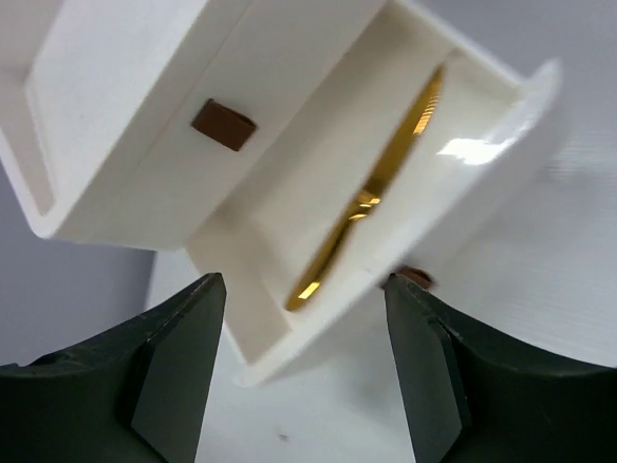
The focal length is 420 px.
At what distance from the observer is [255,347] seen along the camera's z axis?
300mm

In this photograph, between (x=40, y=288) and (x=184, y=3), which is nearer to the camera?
(x=184, y=3)

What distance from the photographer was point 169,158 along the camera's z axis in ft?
0.848

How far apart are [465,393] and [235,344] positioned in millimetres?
236

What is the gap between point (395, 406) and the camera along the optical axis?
14.56 inches

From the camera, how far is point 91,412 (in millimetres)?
62

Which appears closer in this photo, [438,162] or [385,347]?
[438,162]

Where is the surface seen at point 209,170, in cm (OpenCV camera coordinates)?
(-6.8, -4.2, 28.4)

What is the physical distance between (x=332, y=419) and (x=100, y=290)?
15.49 inches

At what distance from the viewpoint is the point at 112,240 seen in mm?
295

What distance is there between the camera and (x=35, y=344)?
54.0cm

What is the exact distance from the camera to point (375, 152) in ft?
1.051

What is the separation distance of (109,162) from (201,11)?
100mm

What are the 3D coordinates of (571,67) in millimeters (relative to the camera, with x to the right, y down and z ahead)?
(206, -129, 324)

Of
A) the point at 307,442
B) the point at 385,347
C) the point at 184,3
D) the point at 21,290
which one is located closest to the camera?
the point at 184,3

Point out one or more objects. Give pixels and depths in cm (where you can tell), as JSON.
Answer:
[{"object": "gold utensil", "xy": [375, 190], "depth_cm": 31.2}, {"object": "open drawer", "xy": [497, 111]}]

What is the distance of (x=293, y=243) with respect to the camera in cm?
35.2

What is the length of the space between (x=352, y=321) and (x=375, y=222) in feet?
0.253
